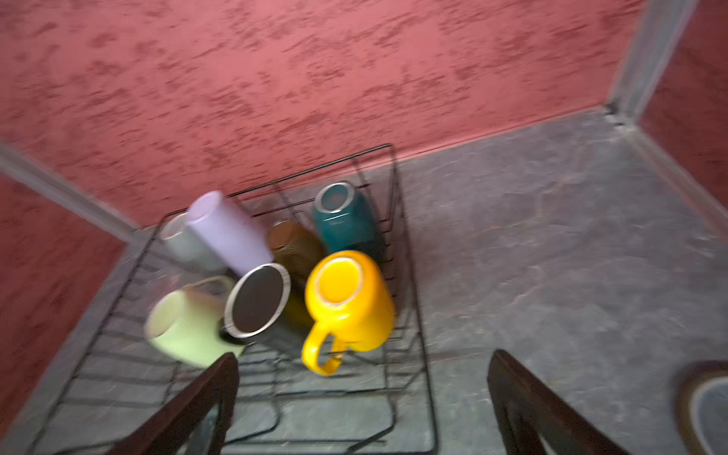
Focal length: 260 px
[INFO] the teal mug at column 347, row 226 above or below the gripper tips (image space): above
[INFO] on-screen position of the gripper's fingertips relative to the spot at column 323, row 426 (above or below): above
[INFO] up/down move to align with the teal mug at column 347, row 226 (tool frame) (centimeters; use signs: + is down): 5.3
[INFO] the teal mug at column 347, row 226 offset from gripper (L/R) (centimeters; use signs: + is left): 1.1
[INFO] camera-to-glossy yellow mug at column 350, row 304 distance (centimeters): 24.0
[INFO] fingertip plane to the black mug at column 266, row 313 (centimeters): 13.9
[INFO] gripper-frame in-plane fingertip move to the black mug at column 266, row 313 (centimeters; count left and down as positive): (9.5, 11.6)
